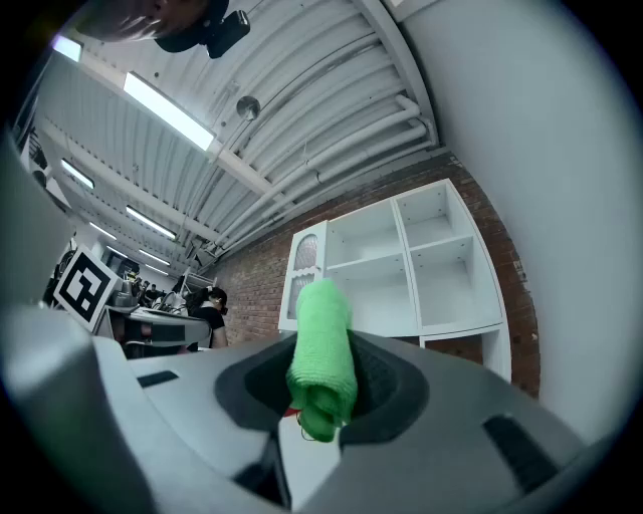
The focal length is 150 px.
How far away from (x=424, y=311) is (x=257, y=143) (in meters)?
2.12

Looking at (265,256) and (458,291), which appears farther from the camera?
(265,256)

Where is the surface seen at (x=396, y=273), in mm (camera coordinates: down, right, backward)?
(96, 400, -782)

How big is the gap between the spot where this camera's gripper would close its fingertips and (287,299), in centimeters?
80.2

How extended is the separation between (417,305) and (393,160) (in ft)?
4.03

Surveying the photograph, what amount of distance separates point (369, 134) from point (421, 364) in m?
1.34

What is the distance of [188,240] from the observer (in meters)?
3.33

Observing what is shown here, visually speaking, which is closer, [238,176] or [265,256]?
[238,176]

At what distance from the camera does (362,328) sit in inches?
30.90

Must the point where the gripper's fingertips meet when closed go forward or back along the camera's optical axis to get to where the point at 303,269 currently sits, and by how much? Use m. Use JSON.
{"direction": "forward", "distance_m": 0.770}

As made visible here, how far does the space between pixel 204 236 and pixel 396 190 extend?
3.70 metres

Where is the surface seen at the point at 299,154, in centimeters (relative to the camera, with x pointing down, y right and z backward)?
(-115.3, -26.4, -151.5)

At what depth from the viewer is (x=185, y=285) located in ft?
7.72

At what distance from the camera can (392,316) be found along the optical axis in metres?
0.72

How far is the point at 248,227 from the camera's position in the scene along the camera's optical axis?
213.0 centimetres

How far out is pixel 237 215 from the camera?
98.76 inches

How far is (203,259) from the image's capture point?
11.442 ft

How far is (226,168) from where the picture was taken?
146.3 cm

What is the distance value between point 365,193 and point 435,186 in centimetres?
78.7

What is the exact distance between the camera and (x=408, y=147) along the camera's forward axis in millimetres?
1016

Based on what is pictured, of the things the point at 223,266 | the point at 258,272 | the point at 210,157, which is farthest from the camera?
the point at 223,266

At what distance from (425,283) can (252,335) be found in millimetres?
1689

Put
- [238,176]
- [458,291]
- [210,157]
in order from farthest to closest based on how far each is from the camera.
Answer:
[238,176] → [210,157] → [458,291]

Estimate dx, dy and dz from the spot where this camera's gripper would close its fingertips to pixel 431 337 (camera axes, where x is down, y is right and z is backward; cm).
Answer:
(21.7, 36.4, -29.6)

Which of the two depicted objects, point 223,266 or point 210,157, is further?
point 223,266

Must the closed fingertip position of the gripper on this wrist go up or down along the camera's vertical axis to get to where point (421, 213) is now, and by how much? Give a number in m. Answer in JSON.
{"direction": "up", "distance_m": 0.299}

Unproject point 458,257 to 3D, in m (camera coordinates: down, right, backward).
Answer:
(0.007, 0.635, -0.574)
